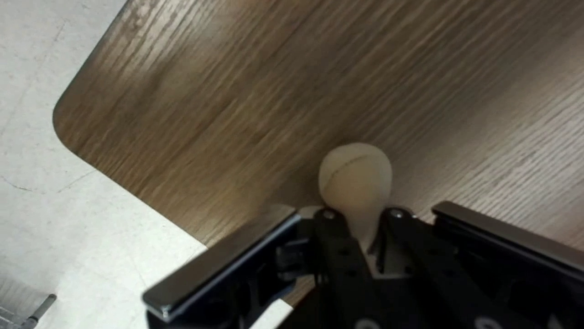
Query: How far off is the bench at (x=219, y=114) from whoever took this picture in millimeters?
Result: about 157 millimetres
Query: For this image, determine the depth of the point at (x=148, y=38). Report lengths in millimeters.
Result: about 144 millimetres
Query: Need depth of the point at (x=158, y=26) from the camera. Report lengths in millimeters.
Result: about 142 millimetres
